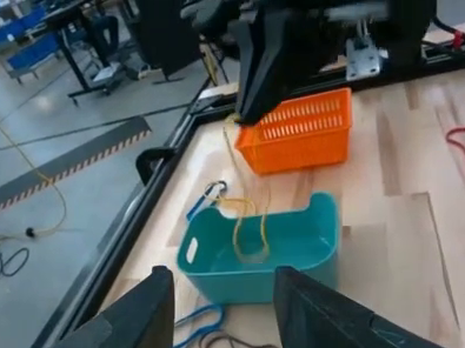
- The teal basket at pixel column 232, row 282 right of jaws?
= yes
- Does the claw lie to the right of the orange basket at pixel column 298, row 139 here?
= no
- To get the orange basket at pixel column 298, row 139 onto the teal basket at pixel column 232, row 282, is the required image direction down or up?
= down
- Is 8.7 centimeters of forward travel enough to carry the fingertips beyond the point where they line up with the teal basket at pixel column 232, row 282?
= no
